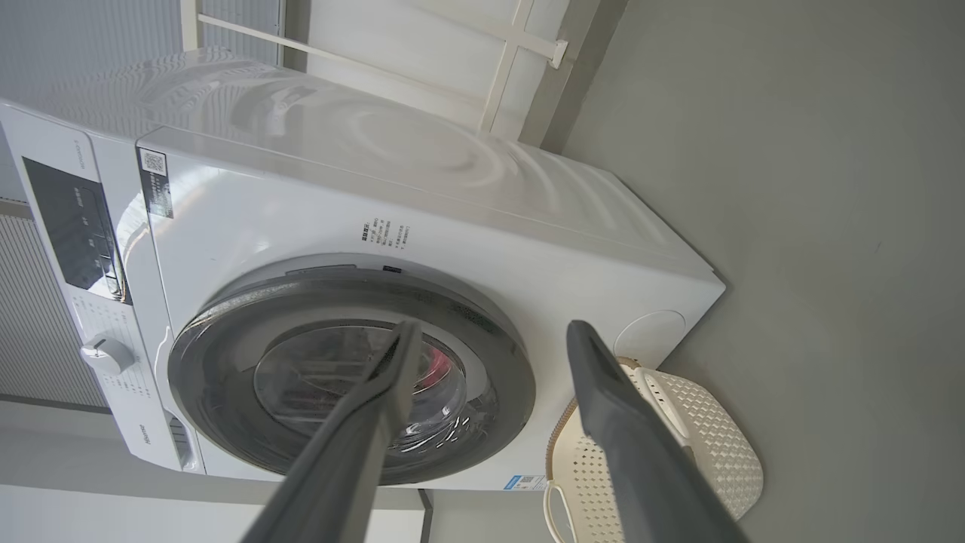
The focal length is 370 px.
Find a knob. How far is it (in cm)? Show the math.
Location: (105, 355)
Edge pixels: (95, 338), (121, 372)
Size in the image = √((121 - 95)² + (372 - 338)²) = 43 px
Physical size ≈ 5.2 cm
Depth = focal length · physical size / size in the image = 370 · 5.2 / 43 = 44.7 cm
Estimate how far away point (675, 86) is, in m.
0.710
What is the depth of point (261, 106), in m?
0.466
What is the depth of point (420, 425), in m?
0.642
